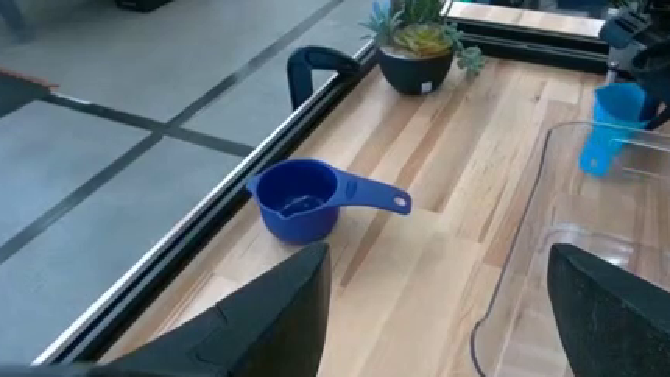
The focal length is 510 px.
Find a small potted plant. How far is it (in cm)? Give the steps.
Location: (416, 38)
Edge pixels: (381, 65), (447, 24)
Span in the image = √((447 - 381)² + (65 - 24)²) = 78 px
True span ≈ 9.7 cm
Depth = focal length × true span / span in the image = 510 × 9.7 / 78 = 63.4 cm
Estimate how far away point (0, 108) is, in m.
2.40
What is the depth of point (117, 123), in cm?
226.8
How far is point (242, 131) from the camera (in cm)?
218.1
